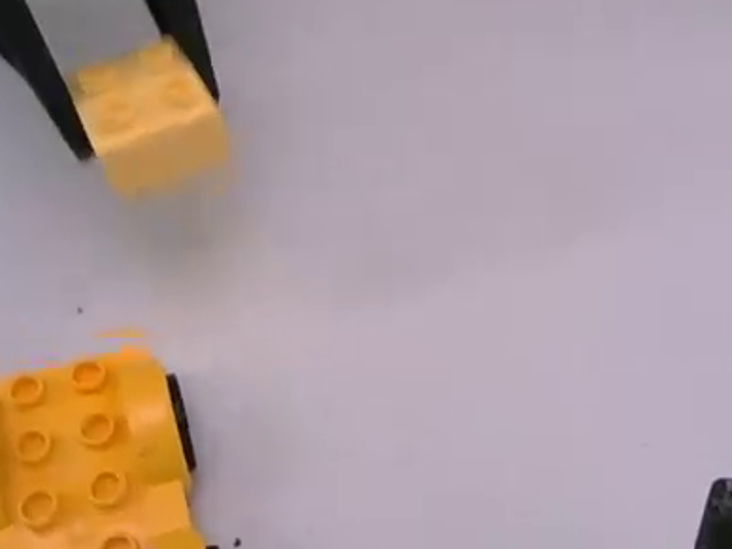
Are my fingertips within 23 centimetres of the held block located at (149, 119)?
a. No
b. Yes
b.
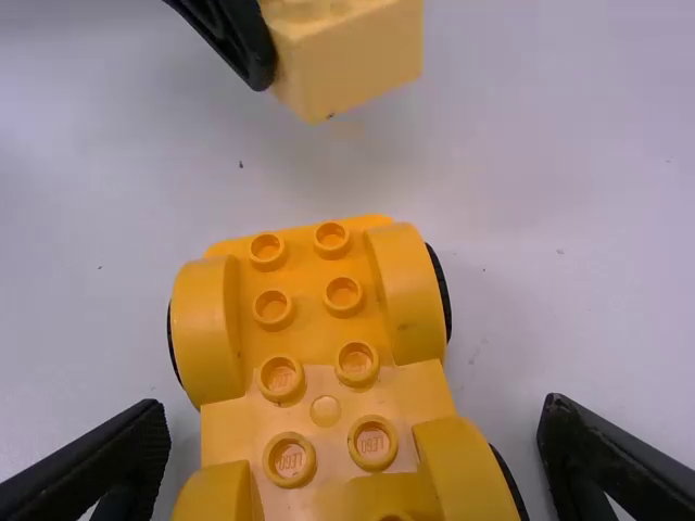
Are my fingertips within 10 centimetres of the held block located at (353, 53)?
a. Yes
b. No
a.
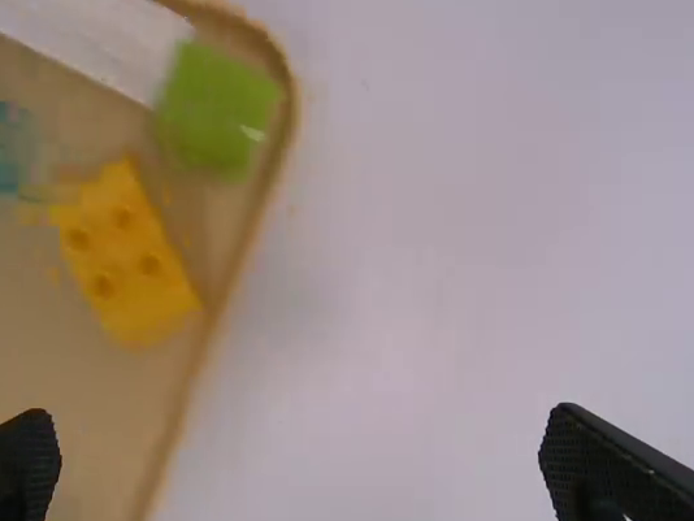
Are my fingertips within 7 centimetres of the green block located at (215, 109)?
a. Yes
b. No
b.
